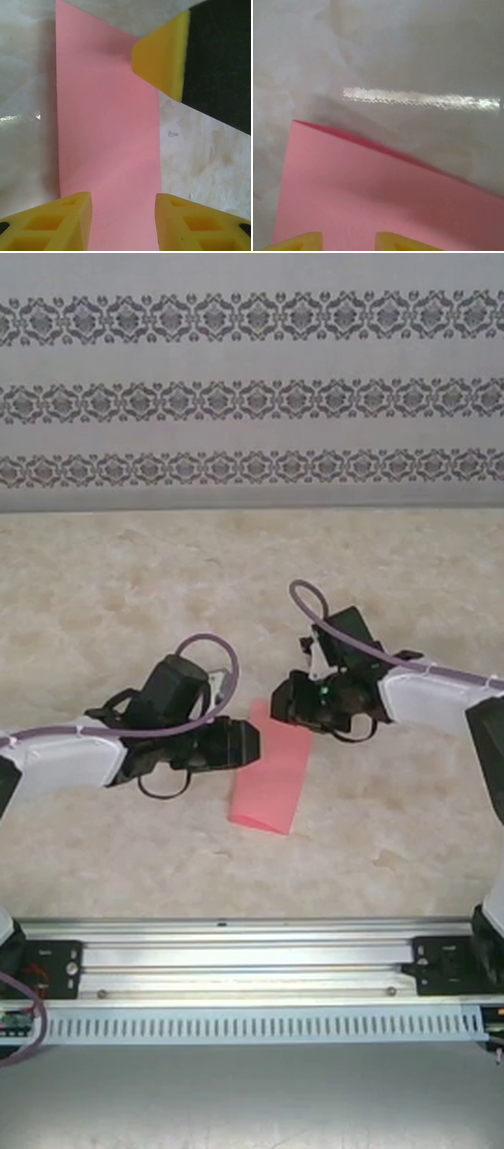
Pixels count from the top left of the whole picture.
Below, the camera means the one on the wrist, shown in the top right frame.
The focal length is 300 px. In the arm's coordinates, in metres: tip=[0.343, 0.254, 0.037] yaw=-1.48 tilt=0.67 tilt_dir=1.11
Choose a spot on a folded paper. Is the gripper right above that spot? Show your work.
Folded paper: at (408, 205)
Where the gripper would land: (383, 220)
Gap right in the image ≈ 0.010 m
Gap up in the image ≈ 0.008 m
Image right, in the arm's axes = (cos(yaw), sin(yaw)) = (cos(-1.48), sin(-1.48)) = (0.091, -0.996)
Image up, in the arm's axes = (-sin(yaw), cos(yaw)) = (0.996, 0.091)
Move = gap right · image right + gap up · image up = 0.010 · (0.091, -0.996) + 0.008 · (0.996, 0.091) = (0.009, -0.009) m
New position = tip + move = (0.343, 0.254) + (0.009, -0.009) = (0.352, 0.245) m
Length of the move = √(0.009² + (-0.009)²) = 0.013 m
Lined up (within 0.02 m)? 0.013 < 0.02, so yes
